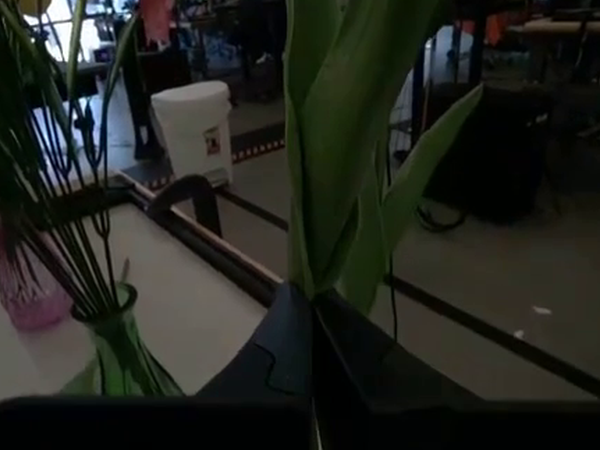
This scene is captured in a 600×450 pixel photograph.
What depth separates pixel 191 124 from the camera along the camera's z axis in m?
2.514

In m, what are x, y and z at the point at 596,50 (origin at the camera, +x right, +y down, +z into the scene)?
(1.444, -0.852, 2.310)

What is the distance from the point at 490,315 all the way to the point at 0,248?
171.0cm

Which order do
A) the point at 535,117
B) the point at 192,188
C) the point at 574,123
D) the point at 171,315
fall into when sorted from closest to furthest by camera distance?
the point at 171,315 < the point at 192,188 < the point at 535,117 < the point at 574,123

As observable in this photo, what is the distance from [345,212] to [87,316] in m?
0.191

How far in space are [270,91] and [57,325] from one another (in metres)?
4.604

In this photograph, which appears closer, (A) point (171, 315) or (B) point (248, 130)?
(A) point (171, 315)

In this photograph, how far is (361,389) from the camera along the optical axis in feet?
0.204

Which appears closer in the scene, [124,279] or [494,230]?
[124,279]

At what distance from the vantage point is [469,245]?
7.121ft

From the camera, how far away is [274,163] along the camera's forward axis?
3159 mm

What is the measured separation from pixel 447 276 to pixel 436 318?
27.9 cm

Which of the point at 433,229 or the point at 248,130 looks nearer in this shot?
the point at 433,229

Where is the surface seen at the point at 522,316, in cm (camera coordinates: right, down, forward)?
(81.9, 34.0, 172.6)

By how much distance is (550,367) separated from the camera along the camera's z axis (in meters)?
1.518

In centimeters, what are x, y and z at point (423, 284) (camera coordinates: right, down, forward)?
(51.6, 25.2, 194.2)

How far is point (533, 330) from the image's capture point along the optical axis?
1664mm

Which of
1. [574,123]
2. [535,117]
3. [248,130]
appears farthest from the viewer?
[248,130]

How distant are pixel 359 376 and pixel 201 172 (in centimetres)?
269.4

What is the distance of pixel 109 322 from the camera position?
23.8cm

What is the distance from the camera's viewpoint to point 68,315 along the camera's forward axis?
43.4 cm

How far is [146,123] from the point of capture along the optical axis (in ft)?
11.266

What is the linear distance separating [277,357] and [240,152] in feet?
11.161
